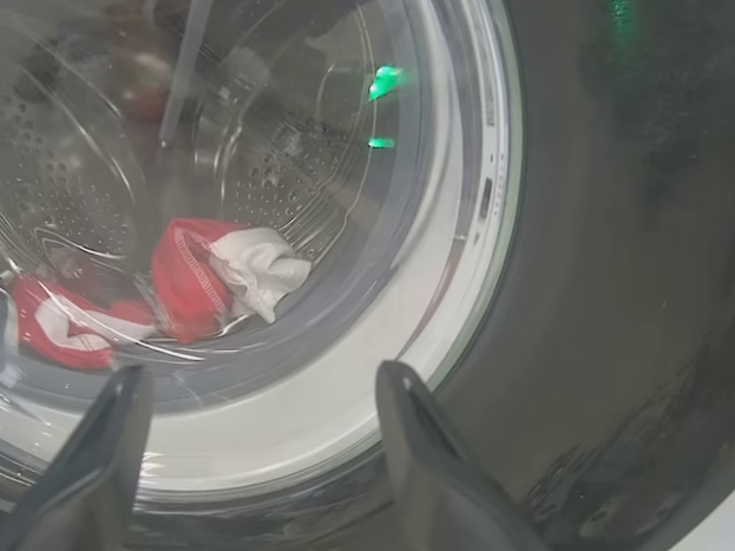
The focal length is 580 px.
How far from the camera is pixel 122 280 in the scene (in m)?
0.383

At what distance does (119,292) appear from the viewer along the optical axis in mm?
382

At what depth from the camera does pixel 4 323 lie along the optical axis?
1.074ft

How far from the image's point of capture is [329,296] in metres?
0.365

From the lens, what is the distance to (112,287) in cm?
38.0

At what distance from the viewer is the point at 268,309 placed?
0.411 m

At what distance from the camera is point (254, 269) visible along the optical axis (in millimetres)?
411

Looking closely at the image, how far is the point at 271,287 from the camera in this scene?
41.3 centimetres

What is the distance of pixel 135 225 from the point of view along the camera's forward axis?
0.378m

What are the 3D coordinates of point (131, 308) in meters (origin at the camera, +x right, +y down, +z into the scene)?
(-0.166, 0.023, 0.385)
